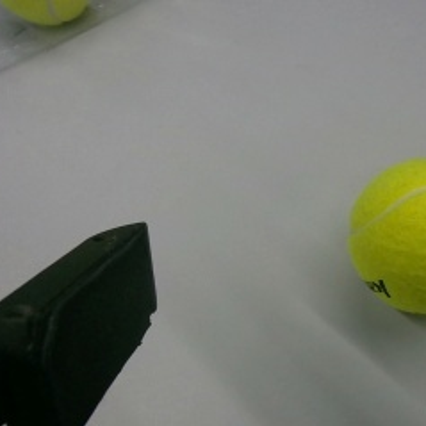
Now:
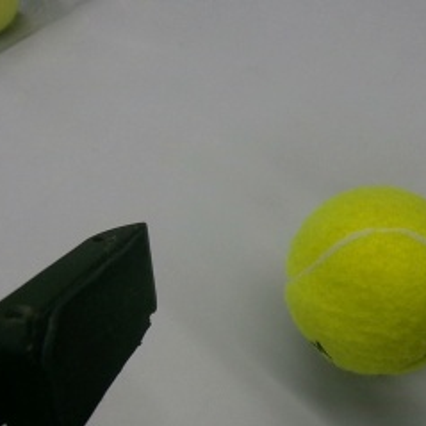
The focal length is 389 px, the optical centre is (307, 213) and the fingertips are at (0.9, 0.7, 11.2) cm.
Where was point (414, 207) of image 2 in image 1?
out of view
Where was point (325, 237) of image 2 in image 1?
[393, 192]
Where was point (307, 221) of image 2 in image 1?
[372, 183]
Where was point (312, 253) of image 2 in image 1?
[381, 205]
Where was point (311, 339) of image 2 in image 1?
[372, 280]
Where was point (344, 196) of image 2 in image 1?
[406, 162]
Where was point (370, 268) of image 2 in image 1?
out of view
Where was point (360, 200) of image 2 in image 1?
[421, 165]
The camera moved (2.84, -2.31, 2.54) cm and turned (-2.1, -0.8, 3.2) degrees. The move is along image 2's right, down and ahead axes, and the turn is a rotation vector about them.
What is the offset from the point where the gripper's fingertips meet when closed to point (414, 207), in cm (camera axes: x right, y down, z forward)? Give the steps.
In image 1: out of view, so can't triangulate
Estimated depth ≈ 12.4 cm
Right of the camera = (x - centre x) * depth / focal length = (414 - 307) * 12.4 / 389 = 3.4 cm
Down from the camera = (y - centre y) * depth / focal length = (207 - 213) * 12.4 / 389 = -0.2 cm
Offset = (right, down, depth) - fingertips = (3.4, -0.2, 12.4) - (0.9, 0.7, 11.2) = (2.5, -0.9, 1.2) cm
Between the fingers? maybe
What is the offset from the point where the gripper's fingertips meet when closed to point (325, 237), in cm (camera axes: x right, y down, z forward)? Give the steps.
In image 1: (393, 192)
Lens distortion: small
Corrected for the turn = (393, 192) rotated by (2.1, 0.8, -3.2) degrees = (397, 173)
Disparity in x = 397 - 325 = 72 px
Pixels from centre = 397 - 307 = 90 px
Depth = (focal length * move right - pixels from centre * move ahead) / disparity = (389 * 2.84 - 90 * 2.54) / 72 = (1104.76 - 228.6) / 72 = 876.16 / 72 = 12.2 cm
Right of the camera = (x - centre x) * depth / focal length = (325 - 307) * 12.2 / 389 = 0.6 cm
Down from the camera = (y - centre y) * depth / focal length = (237 - 213) * 12.2 / 389 = 0.8 cm
Offset = (right, down, depth) - fingertips = (0.6, 0.8, 12.2) - (0.9, 0.7, 11.2) = (-0.3, 0.1, 1.0) cm
Between the fingers? maybe
